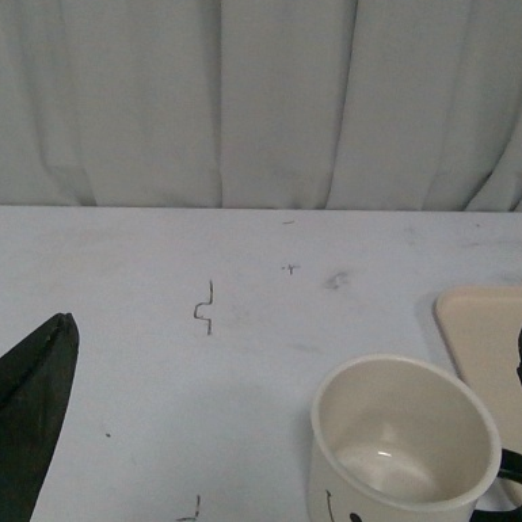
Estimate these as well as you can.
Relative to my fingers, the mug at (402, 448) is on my right.
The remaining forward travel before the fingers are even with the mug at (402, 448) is 14.6 centimeters.
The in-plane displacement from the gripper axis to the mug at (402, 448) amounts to 9.8 centimeters right and 24.3 centimeters down.
